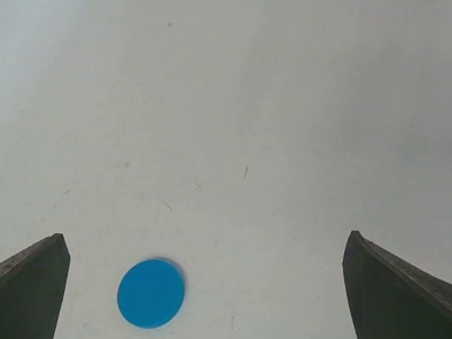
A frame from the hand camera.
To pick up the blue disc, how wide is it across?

2.0 inches wide.

